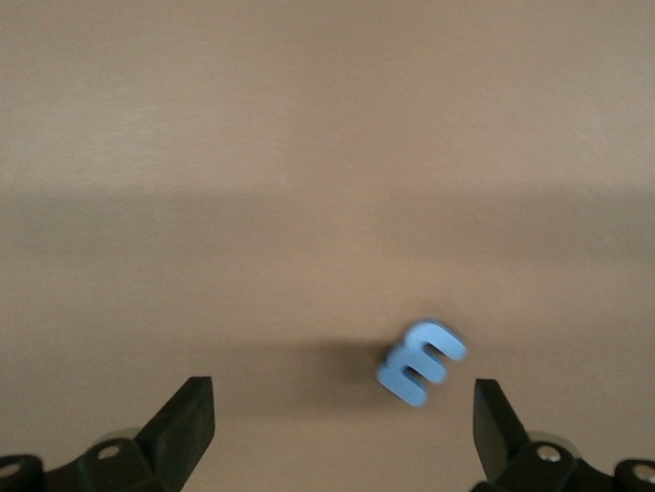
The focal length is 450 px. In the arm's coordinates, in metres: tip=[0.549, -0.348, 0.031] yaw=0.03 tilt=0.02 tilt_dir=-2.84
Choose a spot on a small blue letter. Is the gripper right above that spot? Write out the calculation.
Small blue letter: pixel (407, 356)
Spot straight below the gripper: (350, 364)
Gap right in the image ≈ 0.026 m
Gap up in the image ≈ 0.005 m
Image right, in the arm's axes = (cos(yaw), sin(yaw)) = (cos(0.03), sin(0.03)) = (1.000, 0.030)
Image up, in the arm's axes = (-sin(yaw), cos(yaw)) = (-0.030, 1.000)
Move = gap right · image right + gap up · image up = 0.026 · (1.000, 0.030) + 0.005 · (-0.030, 1.000) = (0.026, 0.006) m
Goal = tip + move = (0.549, -0.348) + (0.026, 0.006) = (0.575, -0.342) m
Distance to move = √(0.026² + 0.006²) = 0.027 m
Lined up (within 0.02 m)? 0.027 ≥ 0.02, so no
